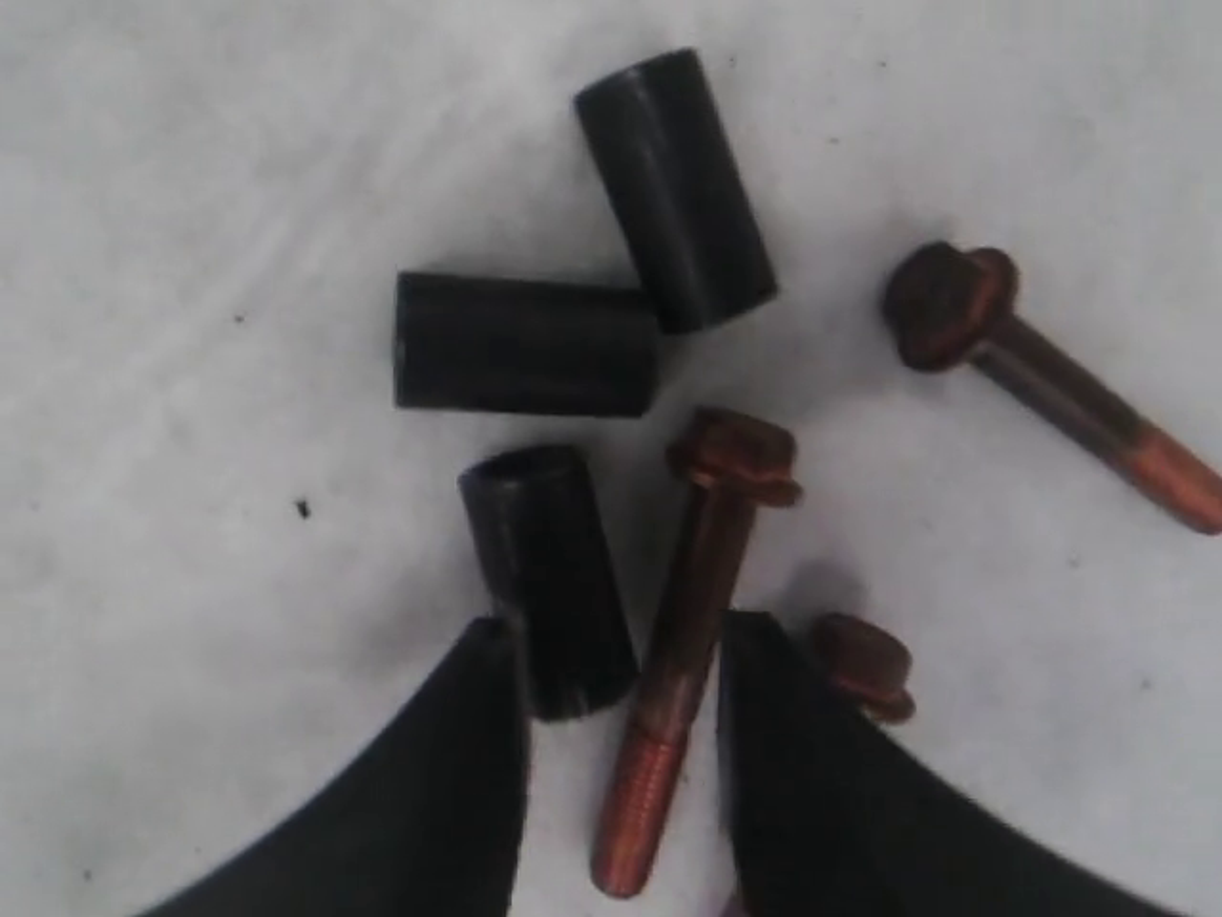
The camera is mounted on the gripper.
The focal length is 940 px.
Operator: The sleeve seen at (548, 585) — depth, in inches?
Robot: approximately 5.0 inches
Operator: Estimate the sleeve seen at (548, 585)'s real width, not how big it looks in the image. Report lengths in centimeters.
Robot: approximately 1.7 centimeters
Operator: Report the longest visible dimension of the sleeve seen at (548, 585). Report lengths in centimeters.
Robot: approximately 3.8 centimeters
